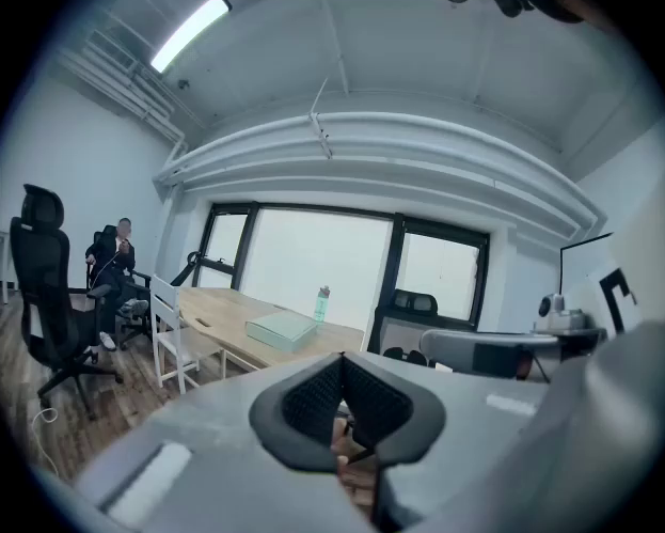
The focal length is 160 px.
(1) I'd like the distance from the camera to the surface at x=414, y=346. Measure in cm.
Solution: 92.8 centimetres
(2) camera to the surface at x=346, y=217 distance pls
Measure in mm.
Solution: 1579 millimetres
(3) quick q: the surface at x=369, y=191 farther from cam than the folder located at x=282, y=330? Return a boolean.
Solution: True
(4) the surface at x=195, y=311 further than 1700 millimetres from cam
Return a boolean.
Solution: False
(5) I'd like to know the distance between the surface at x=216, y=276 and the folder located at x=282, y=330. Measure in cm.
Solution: 192.5 centimetres
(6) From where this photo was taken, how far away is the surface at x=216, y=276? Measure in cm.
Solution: 196.3 centimetres
